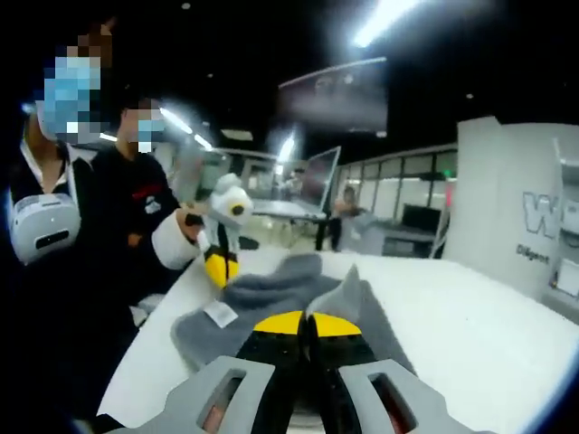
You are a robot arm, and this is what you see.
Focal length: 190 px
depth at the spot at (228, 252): 29.6 cm
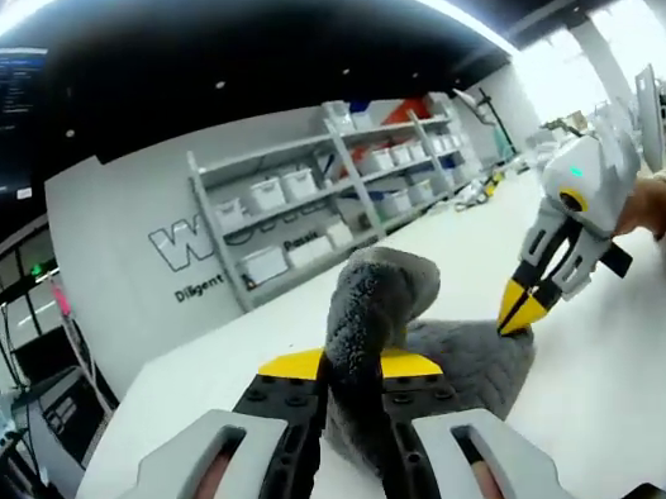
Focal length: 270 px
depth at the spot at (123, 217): 206.9 cm
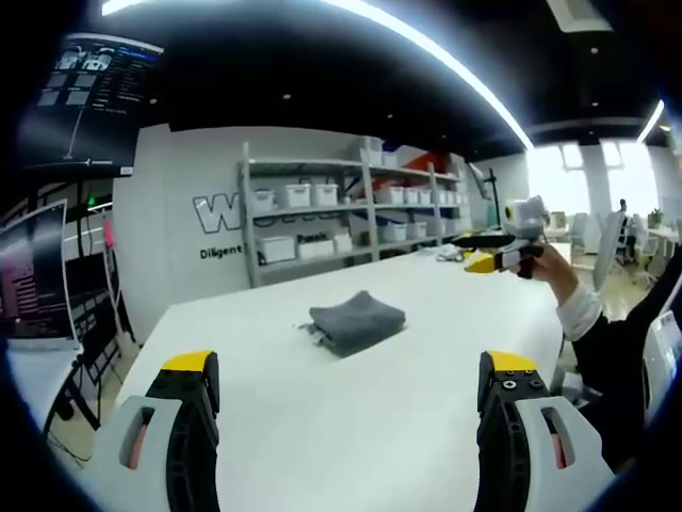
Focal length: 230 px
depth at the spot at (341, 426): 23.9 cm
